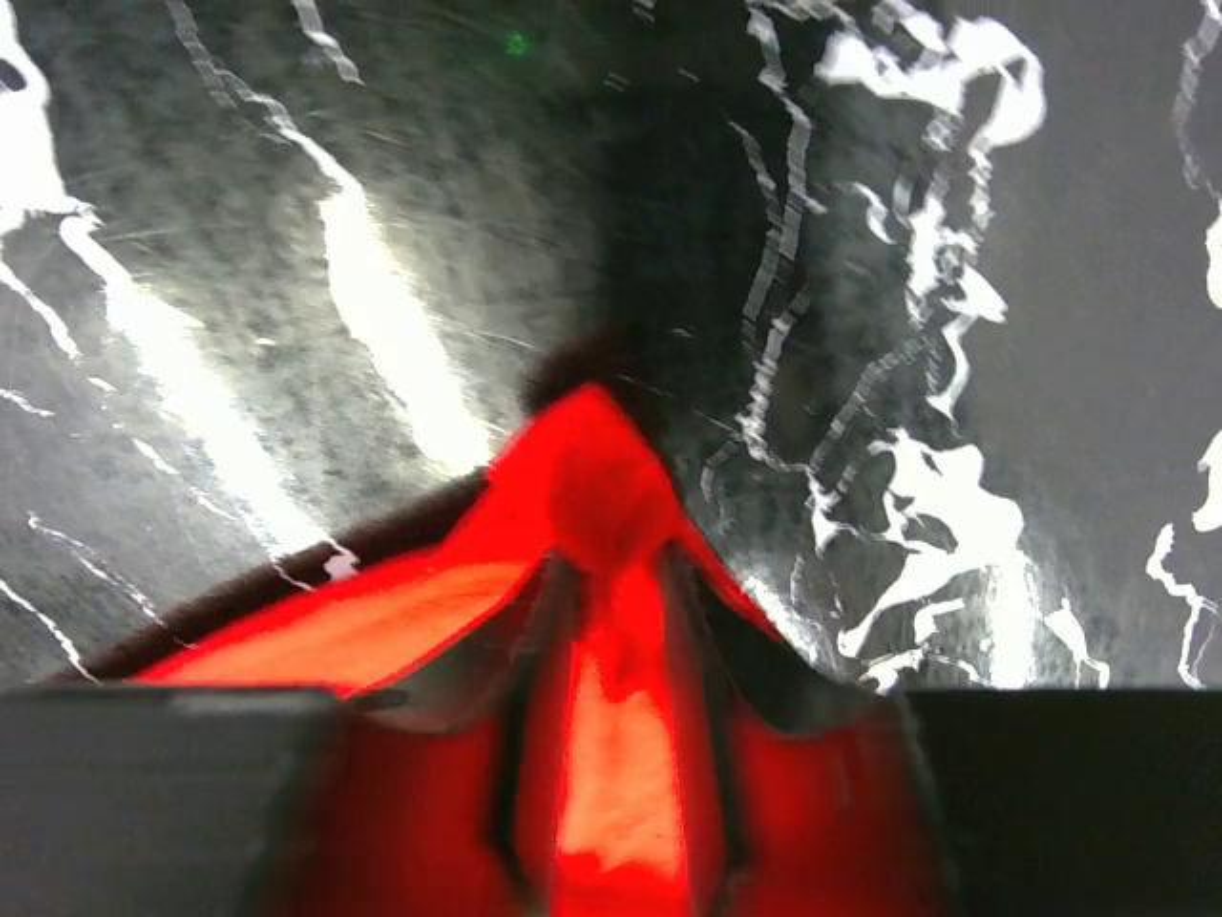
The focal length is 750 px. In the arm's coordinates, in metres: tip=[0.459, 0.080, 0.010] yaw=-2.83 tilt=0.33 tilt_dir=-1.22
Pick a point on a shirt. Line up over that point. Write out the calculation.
Shirt: at (592, 478)
Spot straight below the gripper: (609, 564)
Gap right in the picture ≈ -0.003 m
Gap up in the picture ≈ 0.023 m
Picture right, in the arm's axes = (cos(yaw), sin(yaw)) = (cos(-2.83), sin(-2.83)) = (-0.952, -0.307)
Picture up, in the arm's axes = (-sin(yaw), cos(yaw)) = (0.307, -0.952)
Move = gap right × picture right + gap up × picture up = -0.003 × (-0.952, -0.307) + 0.023 × (0.307, -0.952) = (0.010, -0.021) m
Goal = tip + move = (0.459, 0.080) + (0.010, -0.021) = (0.469, 0.059) m
Length of the move = √(0.010² + (-0.021)²) = 0.023 m
Lined up already (within 0.02 m)? 0.023 ≥ 0.02, so no
